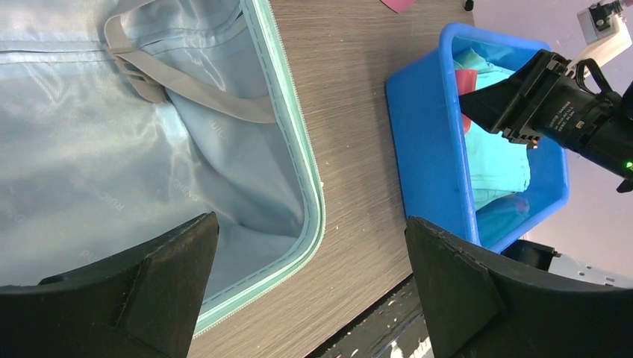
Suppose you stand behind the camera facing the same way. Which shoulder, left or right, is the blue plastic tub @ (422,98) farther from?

left

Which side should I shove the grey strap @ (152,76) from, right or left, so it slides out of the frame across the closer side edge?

right

